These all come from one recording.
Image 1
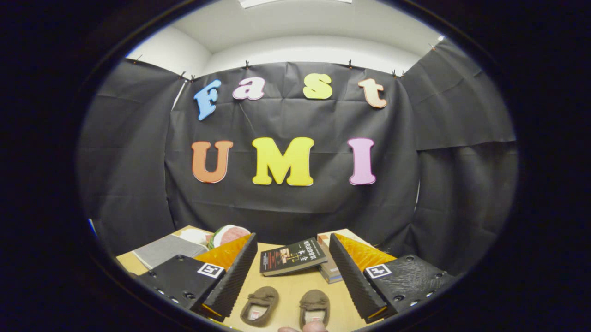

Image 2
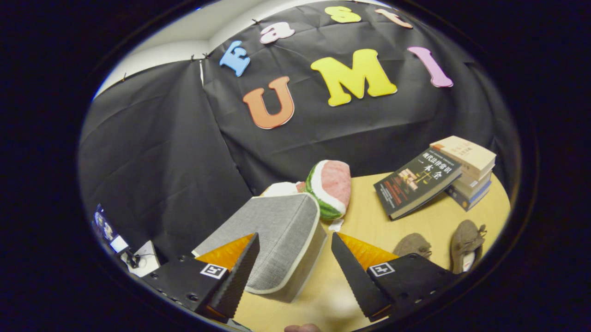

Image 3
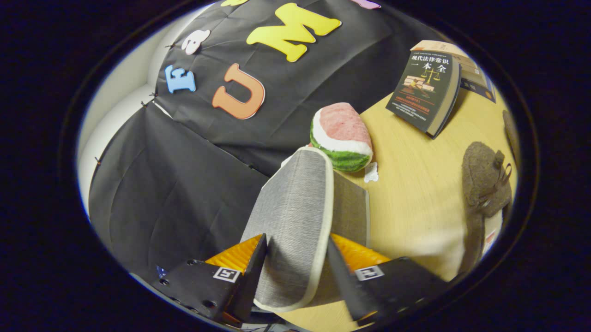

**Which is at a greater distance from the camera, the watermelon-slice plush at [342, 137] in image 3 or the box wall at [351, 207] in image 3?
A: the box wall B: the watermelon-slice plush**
B

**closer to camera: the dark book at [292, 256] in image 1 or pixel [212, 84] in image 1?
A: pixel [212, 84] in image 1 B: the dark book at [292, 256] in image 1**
B

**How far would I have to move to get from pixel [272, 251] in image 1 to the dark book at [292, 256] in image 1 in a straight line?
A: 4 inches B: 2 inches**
A

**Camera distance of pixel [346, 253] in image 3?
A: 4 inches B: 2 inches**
A

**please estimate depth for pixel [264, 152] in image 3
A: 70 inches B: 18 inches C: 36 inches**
C

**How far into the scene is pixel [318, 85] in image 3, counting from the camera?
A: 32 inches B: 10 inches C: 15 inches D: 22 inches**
D

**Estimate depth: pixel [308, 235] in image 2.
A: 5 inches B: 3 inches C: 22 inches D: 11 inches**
D

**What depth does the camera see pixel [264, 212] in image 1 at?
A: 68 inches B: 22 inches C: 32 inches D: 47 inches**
C

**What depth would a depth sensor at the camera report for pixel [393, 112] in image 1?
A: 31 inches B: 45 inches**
A

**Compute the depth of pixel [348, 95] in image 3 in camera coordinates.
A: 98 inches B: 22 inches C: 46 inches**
B

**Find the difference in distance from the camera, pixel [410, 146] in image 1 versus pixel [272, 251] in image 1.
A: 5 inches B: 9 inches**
B

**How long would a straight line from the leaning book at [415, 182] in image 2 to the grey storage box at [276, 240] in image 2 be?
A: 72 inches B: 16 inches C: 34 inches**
B

